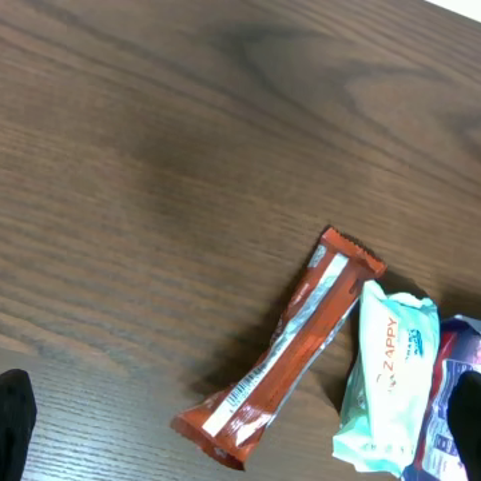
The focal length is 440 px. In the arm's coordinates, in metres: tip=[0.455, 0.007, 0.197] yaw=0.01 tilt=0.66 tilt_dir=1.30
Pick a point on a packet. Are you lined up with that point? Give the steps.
Packet: at (225, 425)
Spot straight below the gripper: (174, 340)
Gap right in the image ~ 0.029 m
Gap up in the image ~ -0.046 m
Image right, in the arm's axes = (cos(yaw), sin(yaw)) = (cos(0.01), sin(0.01)) = (1.000, 0.010)
Image up, in the arm's axes = (-sin(yaw), cos(yaw)) = (-0.010, 1.000)
Move = gap right * image right + gap up * image up = 0.029 * (1.000, 0.010) + (-0.046) * (-0.010, 1.000) = (0.029, -0.046) m
New position = tip + move = (0.455, 0.007) + (0.029, -0.046) = (0.484, -0.039) m
Length of the move = sqrt(0.029**2 + (-0.046)**2) = 0.054 m
Lined up (within 0.02 m)? 0.054 >= 0.02, so no
